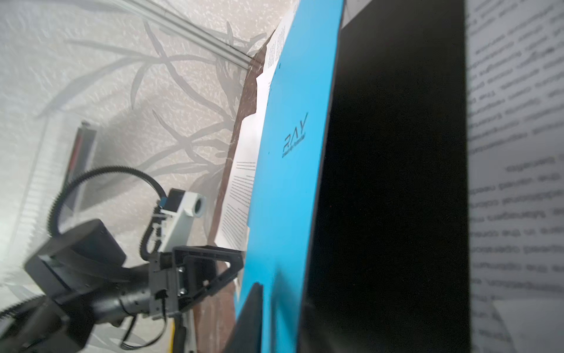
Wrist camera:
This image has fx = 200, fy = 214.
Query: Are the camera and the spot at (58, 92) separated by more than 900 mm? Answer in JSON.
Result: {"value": false}
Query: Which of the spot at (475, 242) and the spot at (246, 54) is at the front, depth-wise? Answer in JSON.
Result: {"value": "spot at (475, 242)"}
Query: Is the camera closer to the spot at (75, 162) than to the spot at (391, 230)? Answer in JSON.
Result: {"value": false}
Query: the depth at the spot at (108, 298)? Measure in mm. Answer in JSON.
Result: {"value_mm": 241}
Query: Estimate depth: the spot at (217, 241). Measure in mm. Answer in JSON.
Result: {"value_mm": 481}
